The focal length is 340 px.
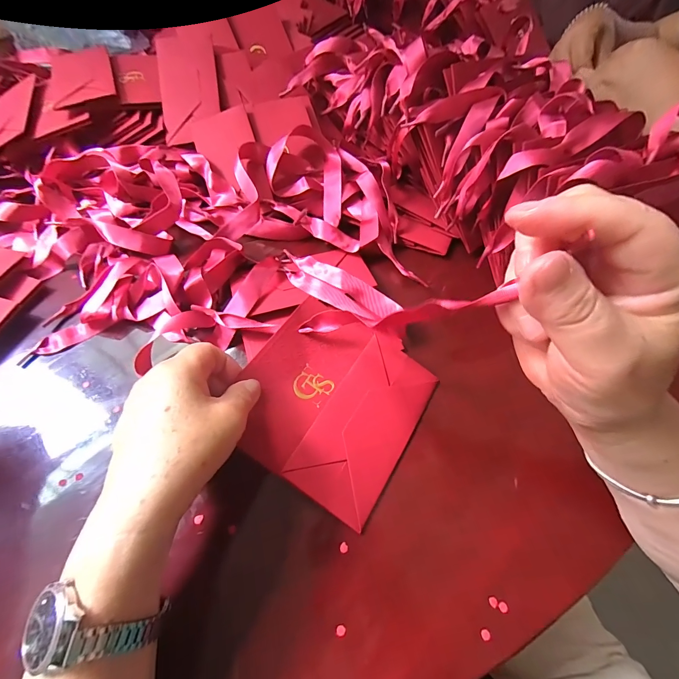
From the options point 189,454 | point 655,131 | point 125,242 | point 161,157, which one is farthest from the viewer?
point 161,157

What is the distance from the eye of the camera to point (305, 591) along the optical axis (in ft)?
0.728

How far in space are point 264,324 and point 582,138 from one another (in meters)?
0.312

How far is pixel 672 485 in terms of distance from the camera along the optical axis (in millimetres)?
183

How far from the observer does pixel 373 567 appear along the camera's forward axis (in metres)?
0.228

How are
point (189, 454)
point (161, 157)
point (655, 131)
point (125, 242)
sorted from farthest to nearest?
point (161, 157) > point (125, 242) > point (655, 131) > point (189, 454)

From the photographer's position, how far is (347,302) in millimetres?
322

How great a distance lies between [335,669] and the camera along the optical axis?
0.659ft

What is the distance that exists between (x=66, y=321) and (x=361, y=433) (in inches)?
11.88

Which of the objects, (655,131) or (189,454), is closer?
(189,454)

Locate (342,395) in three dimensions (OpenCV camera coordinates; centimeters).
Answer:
(0.2, 4.4, 26.7)

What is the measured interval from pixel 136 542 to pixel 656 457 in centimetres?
25.7

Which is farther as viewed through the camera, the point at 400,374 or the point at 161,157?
the point at 161,157

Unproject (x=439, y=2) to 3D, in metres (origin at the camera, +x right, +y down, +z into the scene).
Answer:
(0.185, -0.620, 0.621)

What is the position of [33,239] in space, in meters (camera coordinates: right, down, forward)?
(-0.345, -0.113, 0.381)

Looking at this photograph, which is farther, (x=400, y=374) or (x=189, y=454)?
(x=400, y=374)

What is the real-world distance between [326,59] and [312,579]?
1.801ft

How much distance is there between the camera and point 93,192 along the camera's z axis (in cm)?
42.3

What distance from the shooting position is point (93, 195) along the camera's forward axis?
1.388 feet

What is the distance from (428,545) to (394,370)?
130mm

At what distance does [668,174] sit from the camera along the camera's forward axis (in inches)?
10.68

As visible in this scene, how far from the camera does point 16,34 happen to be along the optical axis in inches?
24.54

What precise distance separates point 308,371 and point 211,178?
263mm
